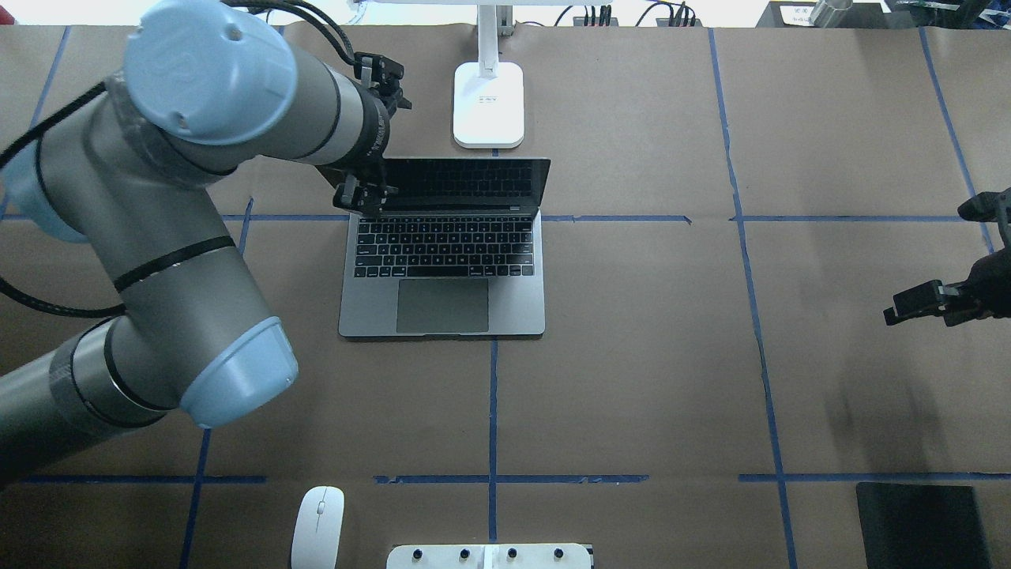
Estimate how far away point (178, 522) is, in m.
0.733
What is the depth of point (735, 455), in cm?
77.0
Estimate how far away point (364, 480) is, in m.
0.757
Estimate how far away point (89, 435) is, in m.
0.372
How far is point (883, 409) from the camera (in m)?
0.792
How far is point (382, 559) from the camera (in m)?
0.713
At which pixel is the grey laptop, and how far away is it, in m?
(435, 245), 0.867 m
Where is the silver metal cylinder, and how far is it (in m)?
(826, 13), 1.075 m
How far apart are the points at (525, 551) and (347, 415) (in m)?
0.306
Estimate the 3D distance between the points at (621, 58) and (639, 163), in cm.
22.5
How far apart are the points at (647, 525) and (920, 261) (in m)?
0.606
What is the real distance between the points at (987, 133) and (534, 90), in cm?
79.9
